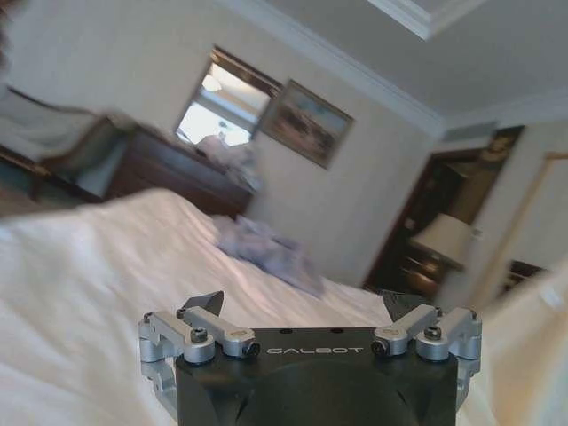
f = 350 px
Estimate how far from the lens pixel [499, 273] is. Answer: I'd say 232.8 centimetres.
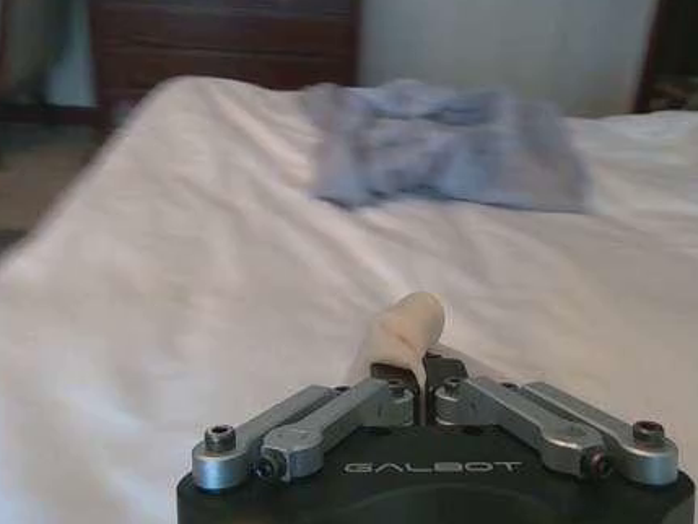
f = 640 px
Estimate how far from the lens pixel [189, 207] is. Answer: I'd say 78.4 centimetres.
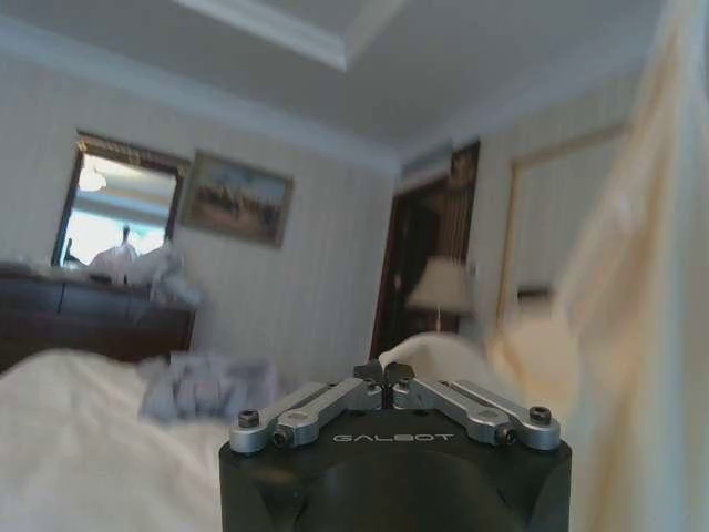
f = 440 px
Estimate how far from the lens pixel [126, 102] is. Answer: I'd say 318.5 centimetres.
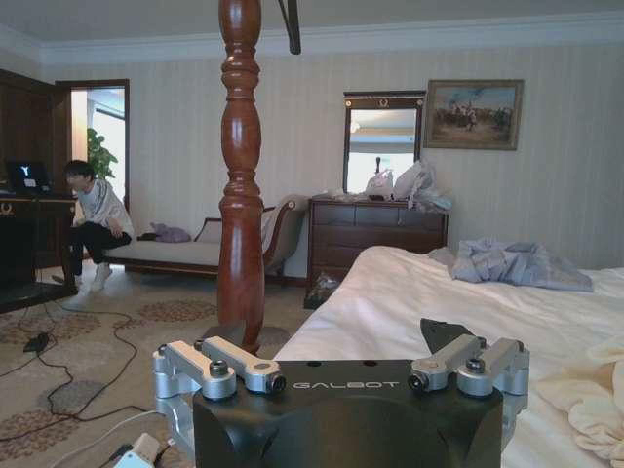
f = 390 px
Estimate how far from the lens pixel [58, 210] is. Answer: I'd say 298.0 centimetres.
